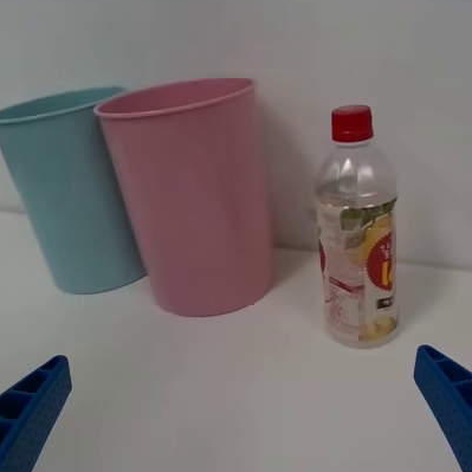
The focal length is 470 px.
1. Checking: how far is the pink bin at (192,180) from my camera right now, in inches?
16.8 in
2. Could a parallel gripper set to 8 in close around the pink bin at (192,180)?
yes
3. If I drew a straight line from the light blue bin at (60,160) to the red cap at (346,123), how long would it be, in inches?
12.0 in
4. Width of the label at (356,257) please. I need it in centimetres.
6.1 cm
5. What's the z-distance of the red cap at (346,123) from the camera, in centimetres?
35.0 cm
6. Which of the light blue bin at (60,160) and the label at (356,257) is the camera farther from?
the light blue bin
